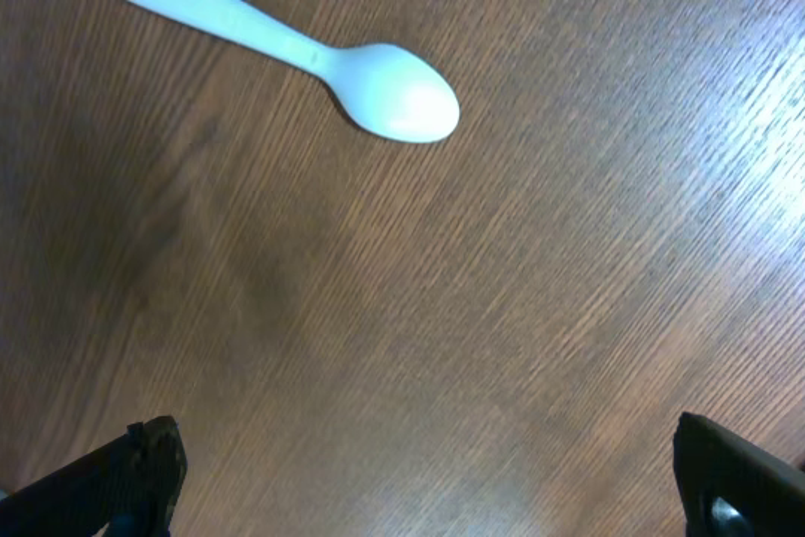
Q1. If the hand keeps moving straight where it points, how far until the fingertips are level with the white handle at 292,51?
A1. 14.2 centimetres in the pointing direction.

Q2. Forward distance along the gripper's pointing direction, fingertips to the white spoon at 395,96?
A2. Roughly 12.9 centimetres ahead of the tips.

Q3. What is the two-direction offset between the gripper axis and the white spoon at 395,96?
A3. To line the gripper up with the white spoon at 395,96 in its own frame, it should move 0.9 centimetres to the left and 5.3 centimetres up.

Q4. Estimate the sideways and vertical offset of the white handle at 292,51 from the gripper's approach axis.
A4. Shift 5.1 centimetres to the left and 6.9 centimetres up.

